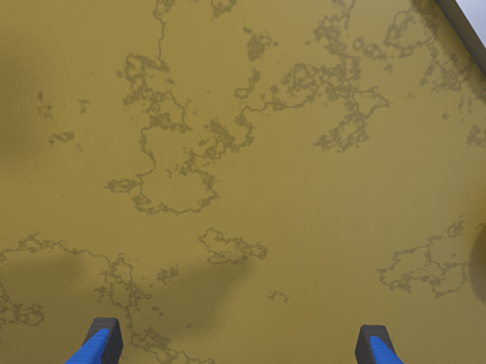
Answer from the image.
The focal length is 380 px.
end effector line-up move for the spot at column 358, row 56 (inches; count right and up as positive) ... (1.8, 2.9)
the spot at column 20, row 349 forward distance from tips along the approach axis (inches) ... 2.0
the spot at column 99, row 271 offset from the gripper tips along pointing direction (inches) ... 2.3
planar fingertip move to the spot at column 20, row 349 (inches; count right and up as positive) ... (-4.7, -3.0)
